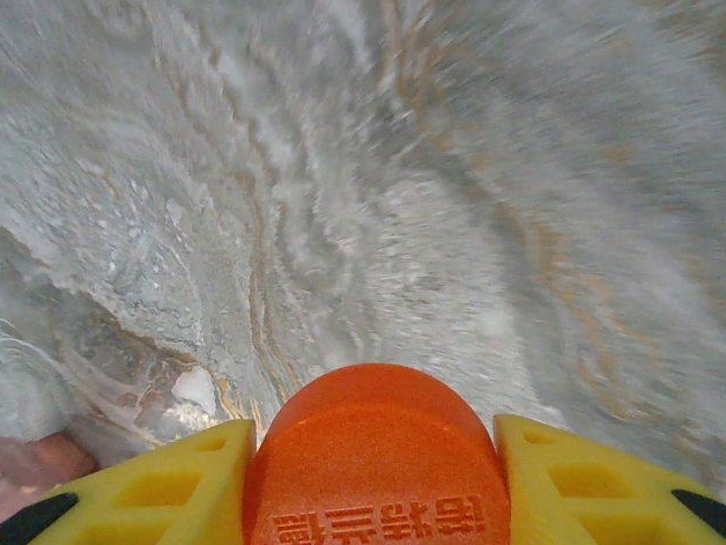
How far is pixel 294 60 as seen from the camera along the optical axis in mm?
177

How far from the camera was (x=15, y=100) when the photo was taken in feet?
0.65

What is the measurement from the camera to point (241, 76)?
7.14 inches

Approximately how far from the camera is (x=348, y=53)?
0.17 m

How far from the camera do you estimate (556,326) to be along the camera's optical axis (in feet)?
0.55

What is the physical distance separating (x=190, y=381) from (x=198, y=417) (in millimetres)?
16

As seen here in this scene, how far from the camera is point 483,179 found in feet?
0.55

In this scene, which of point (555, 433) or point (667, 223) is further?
point (667, 223)

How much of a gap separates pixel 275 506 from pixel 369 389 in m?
0.03

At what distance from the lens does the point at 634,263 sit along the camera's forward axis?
162 mm

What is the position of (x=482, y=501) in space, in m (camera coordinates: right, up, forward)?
(0.020, -0.038, 0.075)

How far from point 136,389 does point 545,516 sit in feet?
0.61

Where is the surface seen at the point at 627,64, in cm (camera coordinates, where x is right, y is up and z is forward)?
(9.4, 7.4, 15.8)

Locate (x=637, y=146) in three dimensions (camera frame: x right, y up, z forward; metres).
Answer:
(0.098, 0.045, 0.159)

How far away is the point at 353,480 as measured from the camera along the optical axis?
0.248ft

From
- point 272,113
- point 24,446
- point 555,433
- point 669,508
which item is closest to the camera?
point 669,508

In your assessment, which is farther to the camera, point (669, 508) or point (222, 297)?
point (222, 297)

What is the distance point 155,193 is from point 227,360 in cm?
7.7

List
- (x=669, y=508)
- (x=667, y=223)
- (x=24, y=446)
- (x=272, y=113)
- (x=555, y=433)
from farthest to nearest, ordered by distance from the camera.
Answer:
(x=24, y=446) > (x=272, y=113) > (x=667, y=223) > (x=555, y=433) > (x=669, y=508)

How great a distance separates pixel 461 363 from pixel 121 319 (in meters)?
0.15

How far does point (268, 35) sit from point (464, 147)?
0.09 metres

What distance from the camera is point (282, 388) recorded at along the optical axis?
188 mm

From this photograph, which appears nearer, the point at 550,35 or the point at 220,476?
the point at 220,476
